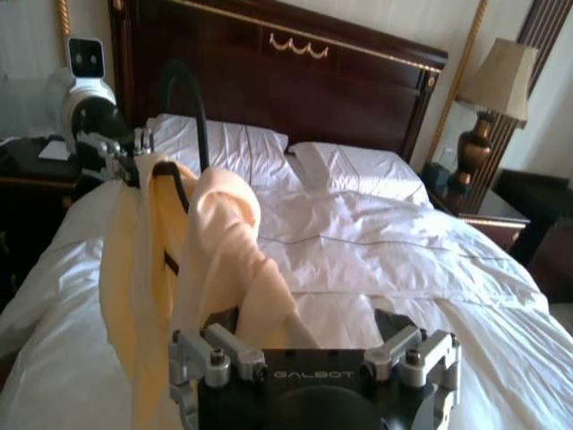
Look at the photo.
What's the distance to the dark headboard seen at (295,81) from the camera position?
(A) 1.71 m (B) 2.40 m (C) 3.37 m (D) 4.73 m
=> A
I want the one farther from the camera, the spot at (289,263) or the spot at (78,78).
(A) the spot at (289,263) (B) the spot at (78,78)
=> A
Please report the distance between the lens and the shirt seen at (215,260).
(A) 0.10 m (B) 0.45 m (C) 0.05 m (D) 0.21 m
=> D
